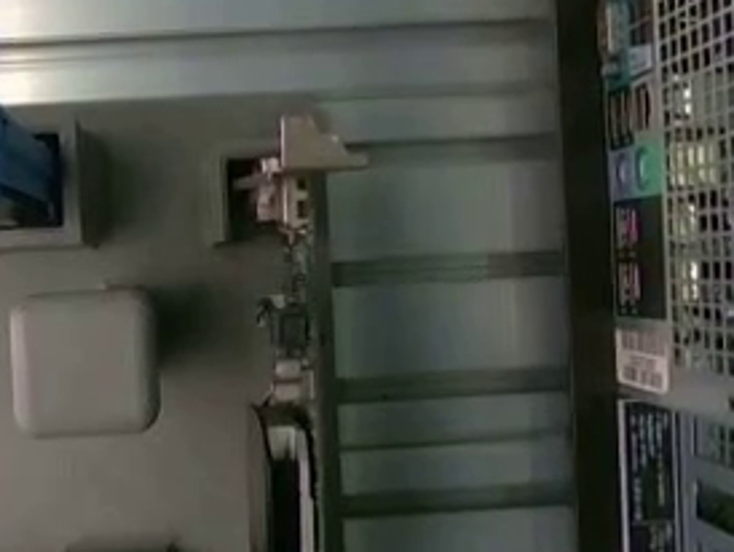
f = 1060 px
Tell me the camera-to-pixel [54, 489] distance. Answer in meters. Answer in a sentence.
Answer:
From the lens, pixel [54, 489] is about 0.34m away.
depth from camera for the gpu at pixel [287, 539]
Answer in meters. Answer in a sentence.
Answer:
From where the picture was taken, the gpu at pixel [287, 539] is about 0.28m away.
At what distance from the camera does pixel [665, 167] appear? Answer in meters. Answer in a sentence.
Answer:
Pixel [665, 167] appears at a camera distance of 0.32m.
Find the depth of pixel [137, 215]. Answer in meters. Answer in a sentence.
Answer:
The camera is separated from pixel [137, 215] by 0.35m.
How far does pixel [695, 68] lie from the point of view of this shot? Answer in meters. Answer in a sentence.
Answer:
From the viewpoint of this photo, pixel [695, 68] is 0.30m away.
